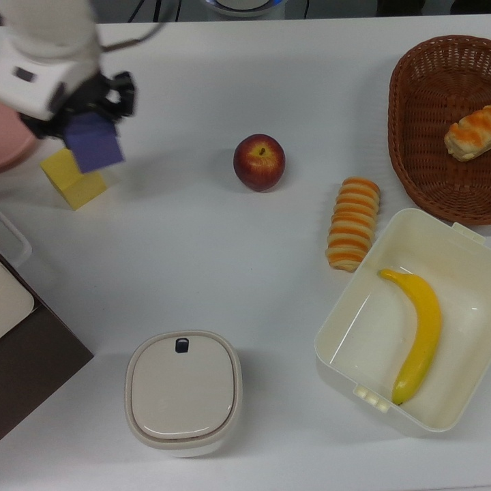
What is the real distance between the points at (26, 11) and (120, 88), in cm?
21.2
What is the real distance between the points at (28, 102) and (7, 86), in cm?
2.6
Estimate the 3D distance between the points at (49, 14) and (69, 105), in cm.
15.2
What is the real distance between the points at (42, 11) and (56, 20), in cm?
1.6
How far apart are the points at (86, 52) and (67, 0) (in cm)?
7.6
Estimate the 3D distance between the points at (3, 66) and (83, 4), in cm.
10.6
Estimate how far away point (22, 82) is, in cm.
59.7
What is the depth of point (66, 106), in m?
0.682
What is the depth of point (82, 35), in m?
0.591
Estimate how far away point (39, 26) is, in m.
0.550
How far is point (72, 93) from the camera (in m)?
0.662
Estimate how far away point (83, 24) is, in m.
0.588
